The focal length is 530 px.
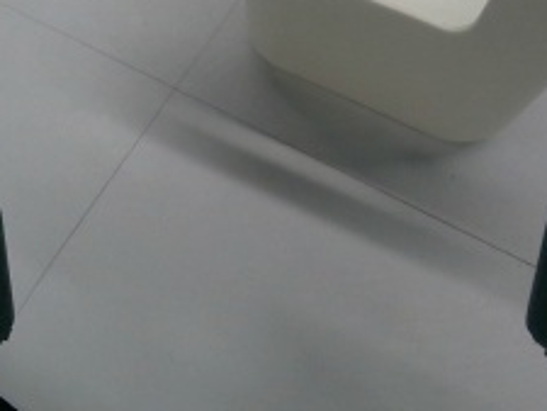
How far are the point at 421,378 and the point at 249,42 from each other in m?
0.122

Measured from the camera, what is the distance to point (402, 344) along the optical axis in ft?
0.510

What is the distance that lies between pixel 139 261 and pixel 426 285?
86mm

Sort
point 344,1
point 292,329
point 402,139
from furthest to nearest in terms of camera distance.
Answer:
point 402,139
point 292,329
point 344,1

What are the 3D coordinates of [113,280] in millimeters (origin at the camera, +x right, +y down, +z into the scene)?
(-49, 23, 156)

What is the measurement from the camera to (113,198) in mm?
165

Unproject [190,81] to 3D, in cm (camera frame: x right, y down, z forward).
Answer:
(-2.9, -4.3, 18.0)

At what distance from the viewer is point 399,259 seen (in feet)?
0.537

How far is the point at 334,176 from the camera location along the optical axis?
171mm

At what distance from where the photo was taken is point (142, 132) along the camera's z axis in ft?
0.568

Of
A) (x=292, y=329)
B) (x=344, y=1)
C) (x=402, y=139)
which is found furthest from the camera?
(x=402, y=139)

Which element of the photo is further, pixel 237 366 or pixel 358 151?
pixel 358 151

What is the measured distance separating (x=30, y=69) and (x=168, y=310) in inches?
3.96

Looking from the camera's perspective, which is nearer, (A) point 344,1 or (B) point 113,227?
(A) point 344,1

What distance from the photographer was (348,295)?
159 millimetres

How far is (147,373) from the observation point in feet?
0.485

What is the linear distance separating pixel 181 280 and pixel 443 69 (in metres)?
0.093

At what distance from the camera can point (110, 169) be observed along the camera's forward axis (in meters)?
0.168

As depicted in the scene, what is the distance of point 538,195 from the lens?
173mm

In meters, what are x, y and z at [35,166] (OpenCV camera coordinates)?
(-0.079, -0.013, 0.168)

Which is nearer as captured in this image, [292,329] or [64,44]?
[292,329]

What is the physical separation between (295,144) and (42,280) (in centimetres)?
9.1

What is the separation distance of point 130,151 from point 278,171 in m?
0.049
